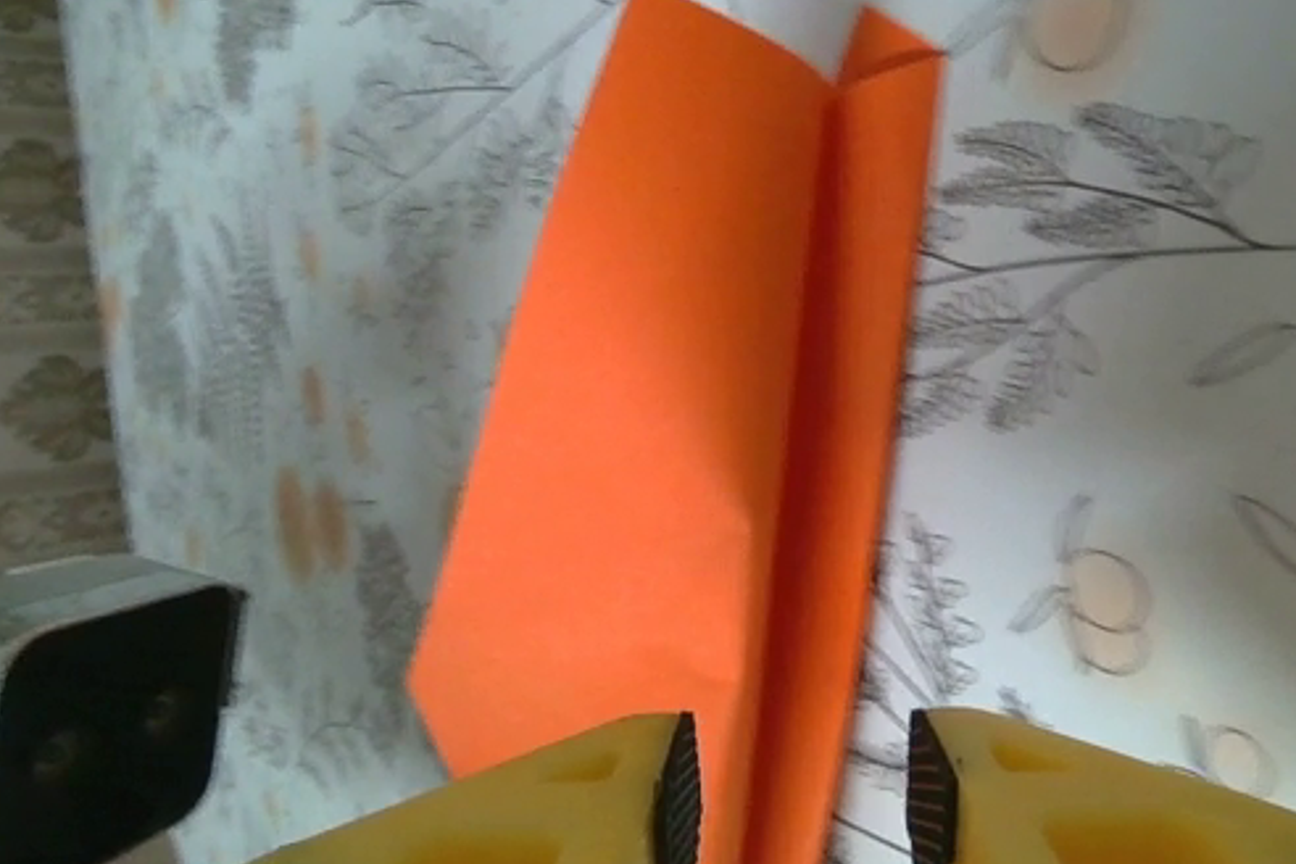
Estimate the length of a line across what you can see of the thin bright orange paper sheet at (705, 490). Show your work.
Actual span ≈ 5.1 cm
Edge pixels: (477, 450), (879, 522)
Span in the image = √((879 - 477)² + (522 - 450)²) = 408 px
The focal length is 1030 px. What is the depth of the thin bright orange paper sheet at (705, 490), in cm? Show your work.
Depth = focal length × actual span / span in the image = 1030 × 5.1 / 408 = 12.9 cm
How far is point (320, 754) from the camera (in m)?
0.346
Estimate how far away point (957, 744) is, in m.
0.081
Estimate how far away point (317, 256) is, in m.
0.297
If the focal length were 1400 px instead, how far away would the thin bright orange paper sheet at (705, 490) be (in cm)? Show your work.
Depth = focal length × actual span / span in the image = 1400 × 5.1 / 408 = 17.5 cm
